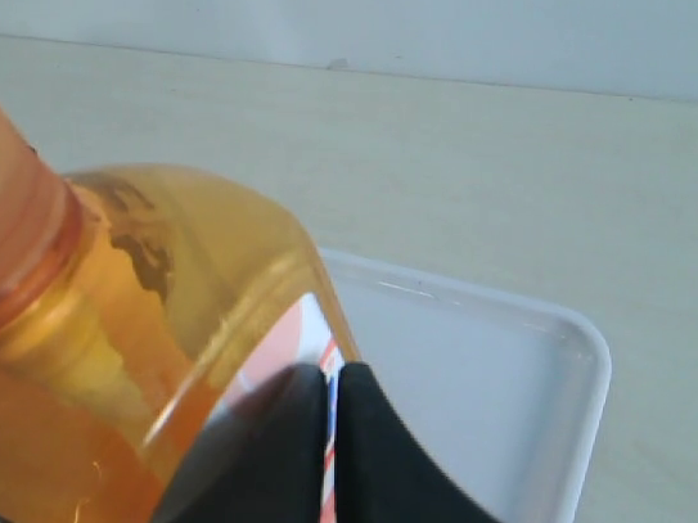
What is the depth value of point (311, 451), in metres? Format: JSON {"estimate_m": 0.086}
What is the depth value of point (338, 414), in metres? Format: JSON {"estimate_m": 0.097}
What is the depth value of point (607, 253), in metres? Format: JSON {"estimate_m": 0.339}
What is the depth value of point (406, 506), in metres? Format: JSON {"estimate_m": 0.073}
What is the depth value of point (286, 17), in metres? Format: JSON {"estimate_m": 0.495}
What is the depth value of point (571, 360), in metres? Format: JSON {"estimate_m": 0.301}
